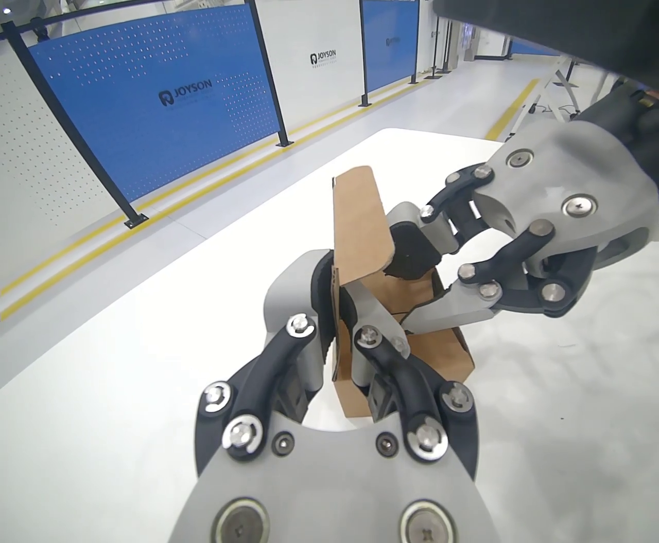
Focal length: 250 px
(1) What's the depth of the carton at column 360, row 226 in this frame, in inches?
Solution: 4.2 in
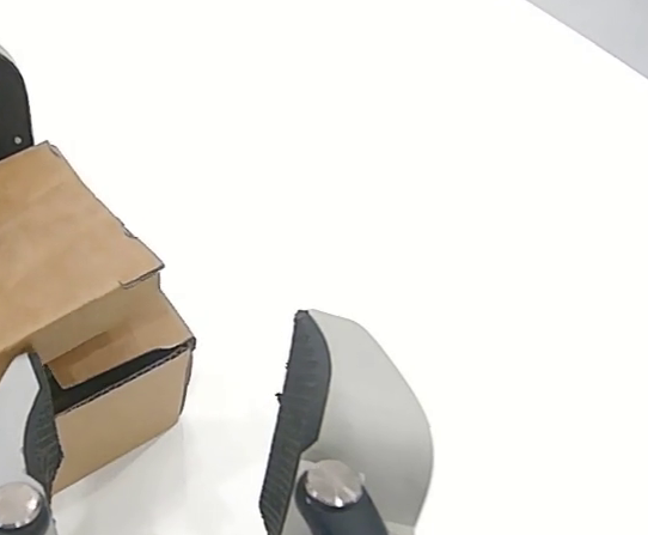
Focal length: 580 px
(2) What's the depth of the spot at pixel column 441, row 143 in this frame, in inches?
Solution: 12.5 in
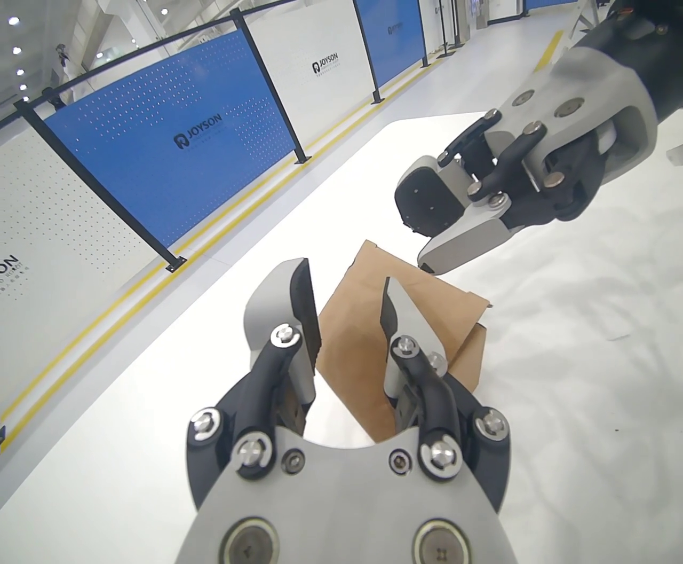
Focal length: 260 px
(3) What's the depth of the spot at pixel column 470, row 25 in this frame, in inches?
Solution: 152.9 in
